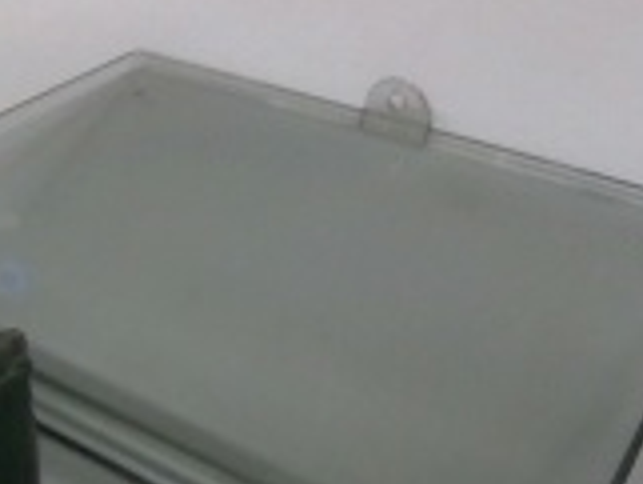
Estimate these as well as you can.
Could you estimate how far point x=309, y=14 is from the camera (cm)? That's 27.9 centimeters.
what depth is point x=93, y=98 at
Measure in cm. Roughly 27.2 centimeters.
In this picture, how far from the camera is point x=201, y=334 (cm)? Depth: 20.3 centimeters.
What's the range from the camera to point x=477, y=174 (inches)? Roughly 8.7 inches from the viewpoint.
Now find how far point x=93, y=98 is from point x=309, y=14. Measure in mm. That's roughly 72 millimeters.
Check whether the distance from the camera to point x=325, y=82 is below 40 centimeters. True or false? True.
